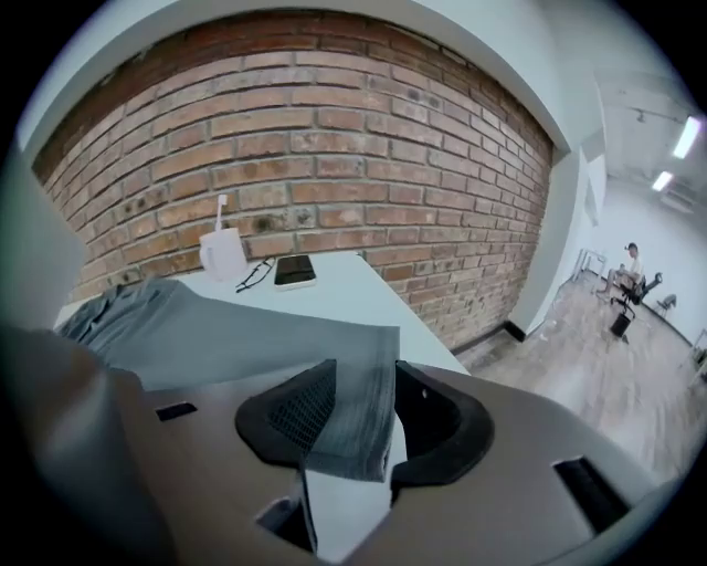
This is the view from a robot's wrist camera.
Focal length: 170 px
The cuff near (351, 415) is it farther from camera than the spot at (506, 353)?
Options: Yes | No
No
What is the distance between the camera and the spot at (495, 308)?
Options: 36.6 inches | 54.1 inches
36.6 inches
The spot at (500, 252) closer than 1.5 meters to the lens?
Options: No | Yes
Yes
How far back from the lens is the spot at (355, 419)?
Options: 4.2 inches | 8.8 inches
4.2 inches
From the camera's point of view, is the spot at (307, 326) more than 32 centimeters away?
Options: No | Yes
No
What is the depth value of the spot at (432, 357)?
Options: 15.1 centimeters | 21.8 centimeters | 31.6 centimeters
15.1 centimeters
